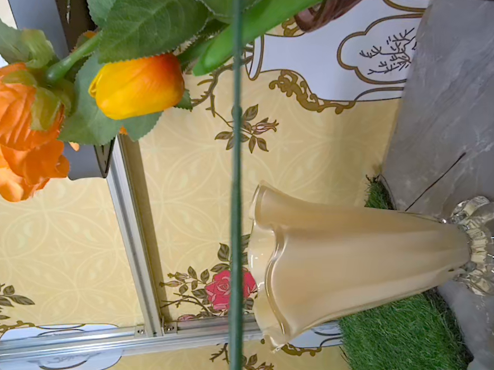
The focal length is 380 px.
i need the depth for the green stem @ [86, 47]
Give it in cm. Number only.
19.7
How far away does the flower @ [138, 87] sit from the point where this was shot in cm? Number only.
17.1
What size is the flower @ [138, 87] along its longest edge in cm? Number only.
4.4
